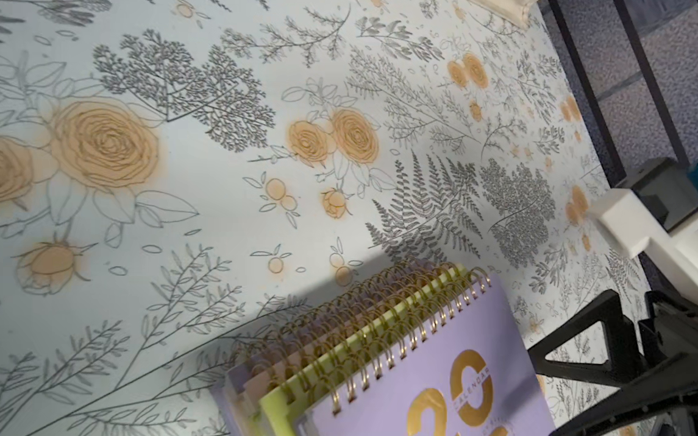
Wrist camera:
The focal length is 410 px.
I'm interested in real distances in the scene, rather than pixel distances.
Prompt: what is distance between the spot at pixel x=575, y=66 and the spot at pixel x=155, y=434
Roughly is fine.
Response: The segment joining the spot at pixel x=575, y=66 and the spot at pixel x=155, y=434 has a length of 29 inches.

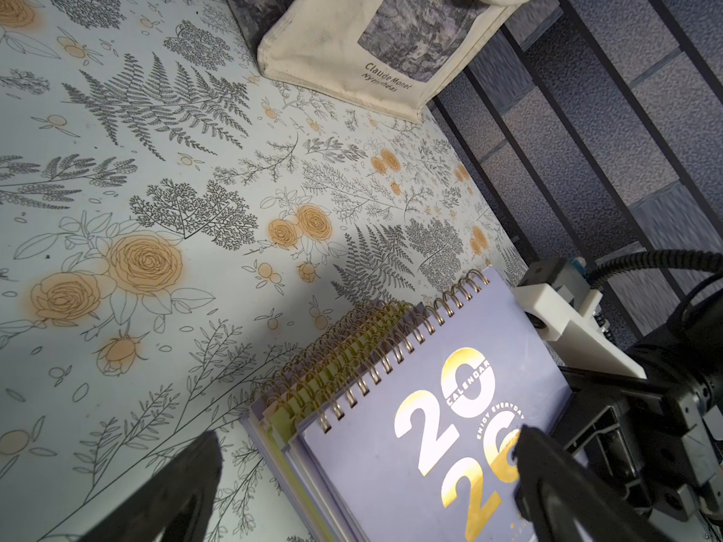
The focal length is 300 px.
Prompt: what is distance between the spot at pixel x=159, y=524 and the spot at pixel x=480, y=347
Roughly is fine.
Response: The segment joining the spot at pixel x=159, y=524 and the spot at pixel x=480, y=347 has a length of 7 inches.

